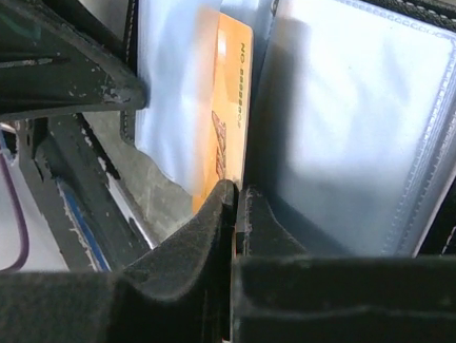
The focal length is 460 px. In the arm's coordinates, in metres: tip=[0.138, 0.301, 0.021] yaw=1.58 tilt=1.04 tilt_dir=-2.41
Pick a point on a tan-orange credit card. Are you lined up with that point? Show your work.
Tan-orange credit card: at (222, 154)
Going straight down, the gripper lands at: (276, 184)
Gap right in the image ≈ -0.013 m
Gap up in the image ≈ 0.011 m
Image right, in the arm's axes = (cos(yaw), sin(yaw)) = (cos(1.58), sin(1.58)) = (-0.009, 1.000)
Image up, in the arm's axes = (-sin(yaw), cos(yaw)) = (-1.000, -0.009)
Move = gap right × image right + gap up × image up = -0.013 × (-0.009, 1.000) + 0.011 × (-1.000, -0.009) = (-0.011, -0.013) m
Target = tip + move = (0.138, 0.301) + (-0.011, -0.013) = (0.127, 0.288) m
Distance to move = √((-0.011)² + (-0.013)²) = 0.017 m
Lined up (within 0.02 m)? 0.017 < 0.02, so yes
